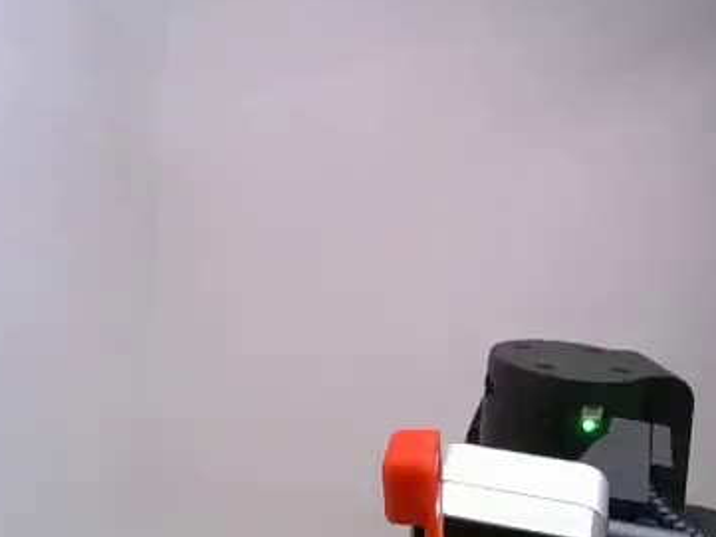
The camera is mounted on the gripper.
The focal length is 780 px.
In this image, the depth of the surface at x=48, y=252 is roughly 30.0 inches.
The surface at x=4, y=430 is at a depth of 28.4 inches.
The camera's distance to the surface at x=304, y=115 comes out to 35.7 inches.
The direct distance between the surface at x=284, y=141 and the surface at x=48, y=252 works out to 11.4 inches.
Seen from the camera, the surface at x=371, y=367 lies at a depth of 36.6 inches.
